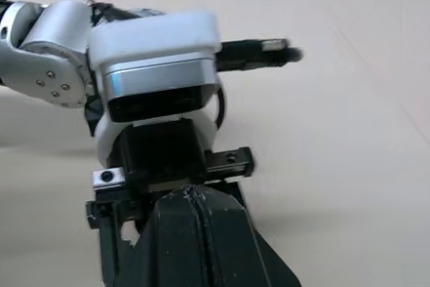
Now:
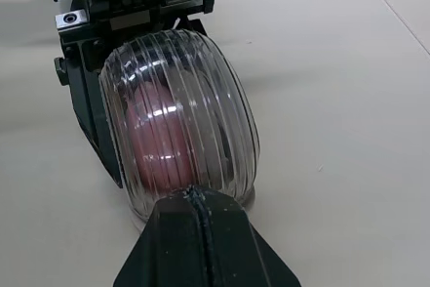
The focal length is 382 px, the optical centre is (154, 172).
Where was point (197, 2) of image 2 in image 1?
[237, 168]
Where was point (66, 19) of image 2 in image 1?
[103, 176]
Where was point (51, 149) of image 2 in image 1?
[73, 283]
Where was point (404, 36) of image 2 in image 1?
out of view
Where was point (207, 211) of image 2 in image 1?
on the gripper
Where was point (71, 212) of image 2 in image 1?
out of view
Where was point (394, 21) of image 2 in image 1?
[428, 157]
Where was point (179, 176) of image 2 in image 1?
out of view
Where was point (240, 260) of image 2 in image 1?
on the gripper
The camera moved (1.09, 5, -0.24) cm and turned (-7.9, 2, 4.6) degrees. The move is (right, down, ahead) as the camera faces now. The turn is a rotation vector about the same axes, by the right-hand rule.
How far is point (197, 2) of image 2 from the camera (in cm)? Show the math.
Same point in image 1: (237, 168)
Lens distortion: small
Corrected for the turn = (237, 168) rotated by (7.9, -2, -4.6) degrees = (221, 109)
Disparity in y = 109 - 2 = 107 px
Pixels from centre = 109 - 172 = -63 px
Depth = (focal length * move down - pixels from centre * move ahead) / disparity = (382 * 5 - (-63) * (-0.24)) / 107 = (1910 - 15.12) / 107 = 1894.88 / 107 = 17.7 cm
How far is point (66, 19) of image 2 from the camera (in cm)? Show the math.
Same point in image 1: (103, 176)
Lens distortion: small
Corrected for the turn = (103, 176) rotated by (7.9, -2, -4.6) degrees = (87, 128)
Disparity in y = 128 - 19 = 109 px
Pixels from centre = 128 - 172 = -44 px
Depth = (focal length * move down - pixels from centre * move ahead) / disparity = (382 * 5 - (-44) * (-0.24)) / 109 = (1910 - 10.56) / 109 = 1899.44 / 109 = 17.4 cm
